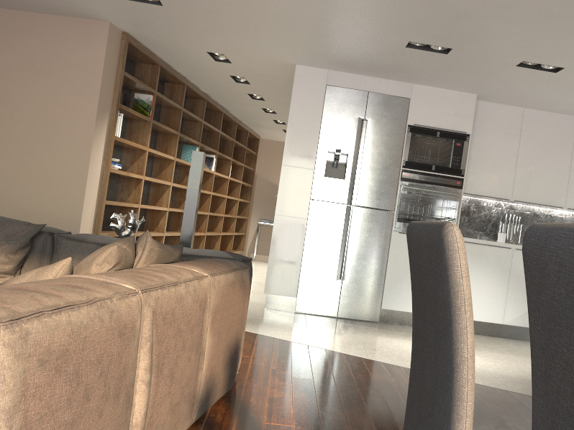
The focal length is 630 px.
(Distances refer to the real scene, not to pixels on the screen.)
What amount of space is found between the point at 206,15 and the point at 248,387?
3.22 meters

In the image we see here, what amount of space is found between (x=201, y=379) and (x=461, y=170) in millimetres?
4535

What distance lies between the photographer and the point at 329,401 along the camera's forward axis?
3.35 meters

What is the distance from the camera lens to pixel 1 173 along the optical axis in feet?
20.2

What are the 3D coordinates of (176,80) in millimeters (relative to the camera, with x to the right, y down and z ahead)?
(-1341, -1646, 7964)

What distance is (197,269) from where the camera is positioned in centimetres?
267

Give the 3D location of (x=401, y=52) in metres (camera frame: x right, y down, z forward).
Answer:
(0.99, -1.41, 5.42)

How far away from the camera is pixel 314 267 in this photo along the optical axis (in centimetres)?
645

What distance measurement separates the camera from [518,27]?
435 cm

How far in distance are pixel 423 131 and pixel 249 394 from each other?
396cm

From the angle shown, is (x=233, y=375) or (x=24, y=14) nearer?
(x=233, y=375)

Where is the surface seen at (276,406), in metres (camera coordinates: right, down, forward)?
(-0.05, 0.95, 3.15)

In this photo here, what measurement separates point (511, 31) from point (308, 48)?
1969 mm

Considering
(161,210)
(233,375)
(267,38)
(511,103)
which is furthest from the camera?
(161,210)

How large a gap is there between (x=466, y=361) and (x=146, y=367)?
121cm

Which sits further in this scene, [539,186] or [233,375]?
[539,186]

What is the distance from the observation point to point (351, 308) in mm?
6438

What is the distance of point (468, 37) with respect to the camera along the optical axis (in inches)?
186

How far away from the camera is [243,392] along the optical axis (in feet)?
11.0

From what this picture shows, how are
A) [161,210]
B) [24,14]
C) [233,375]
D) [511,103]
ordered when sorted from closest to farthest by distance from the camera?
[233,375], [24,14], [511,103], [161,210]

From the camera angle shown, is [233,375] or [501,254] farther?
[501,254]

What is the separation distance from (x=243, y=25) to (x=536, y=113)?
338 centimetres

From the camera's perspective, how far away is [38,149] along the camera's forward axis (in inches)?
240
